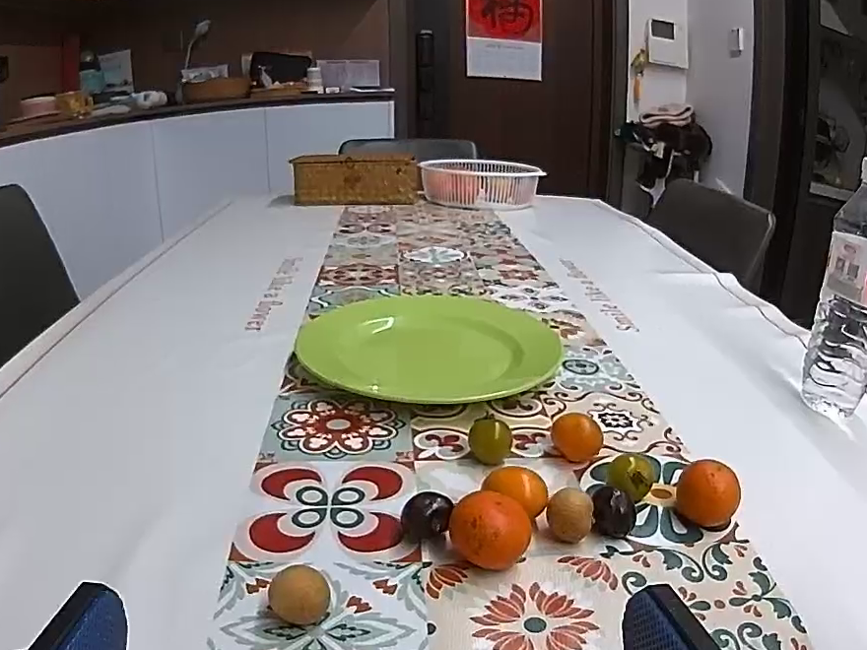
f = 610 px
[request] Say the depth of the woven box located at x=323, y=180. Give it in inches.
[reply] 46.2
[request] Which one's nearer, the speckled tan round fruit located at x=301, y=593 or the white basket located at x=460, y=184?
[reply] speckled tan round fruit
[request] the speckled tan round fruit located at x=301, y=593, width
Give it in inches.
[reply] 1.1
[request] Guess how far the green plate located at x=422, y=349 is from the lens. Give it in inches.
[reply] 20.5
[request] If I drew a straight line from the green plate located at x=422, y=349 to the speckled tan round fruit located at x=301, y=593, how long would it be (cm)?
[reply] 30.6
